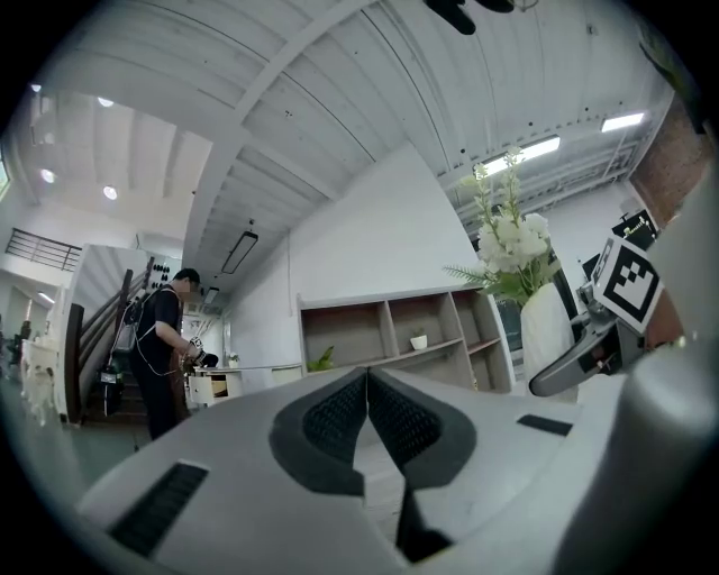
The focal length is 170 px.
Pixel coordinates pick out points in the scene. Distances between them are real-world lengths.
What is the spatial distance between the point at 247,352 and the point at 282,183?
9.340 feet

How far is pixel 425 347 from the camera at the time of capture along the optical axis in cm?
62.2

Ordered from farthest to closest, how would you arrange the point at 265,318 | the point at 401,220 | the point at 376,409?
1. the point at 265,318
2. the point at 401,220
3. the point at 376,409

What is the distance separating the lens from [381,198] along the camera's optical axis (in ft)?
4.664

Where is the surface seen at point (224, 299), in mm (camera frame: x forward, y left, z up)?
(3970, 3819, -386)

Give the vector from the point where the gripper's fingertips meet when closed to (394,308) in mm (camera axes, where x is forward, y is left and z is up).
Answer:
(634, -143, -49)

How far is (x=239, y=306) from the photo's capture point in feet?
10.755

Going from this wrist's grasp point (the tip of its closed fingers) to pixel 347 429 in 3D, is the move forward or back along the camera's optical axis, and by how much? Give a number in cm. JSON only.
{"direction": "back", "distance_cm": 3.2}

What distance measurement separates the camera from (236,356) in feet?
4.556

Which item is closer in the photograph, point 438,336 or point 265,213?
point 438,336

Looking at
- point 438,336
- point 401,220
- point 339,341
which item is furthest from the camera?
point 401,220

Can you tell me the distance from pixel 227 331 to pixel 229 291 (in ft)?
3.524

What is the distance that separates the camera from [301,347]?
19.24 inches

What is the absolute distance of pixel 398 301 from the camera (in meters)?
0.673

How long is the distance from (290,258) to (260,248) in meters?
0.915

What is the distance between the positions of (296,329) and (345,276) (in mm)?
891

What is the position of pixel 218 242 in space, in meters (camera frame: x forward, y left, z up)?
(2.188, 2.269, 0.694)

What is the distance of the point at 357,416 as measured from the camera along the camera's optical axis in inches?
3.52

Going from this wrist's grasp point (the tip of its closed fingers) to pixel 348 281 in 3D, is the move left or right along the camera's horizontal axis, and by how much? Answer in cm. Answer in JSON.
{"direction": "left", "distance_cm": 11.5}

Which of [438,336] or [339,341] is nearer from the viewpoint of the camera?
[339,341]

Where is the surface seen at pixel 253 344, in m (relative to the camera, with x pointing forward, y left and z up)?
(2.542, 1.851, -1.012)

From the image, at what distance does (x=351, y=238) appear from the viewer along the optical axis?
5.075 feet

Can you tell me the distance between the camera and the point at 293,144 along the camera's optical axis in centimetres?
125.6

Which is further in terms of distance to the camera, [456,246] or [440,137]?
[440,137]

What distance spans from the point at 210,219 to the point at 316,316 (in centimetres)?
239.5

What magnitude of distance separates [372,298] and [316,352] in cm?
30.0

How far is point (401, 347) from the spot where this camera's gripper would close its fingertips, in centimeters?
63.4
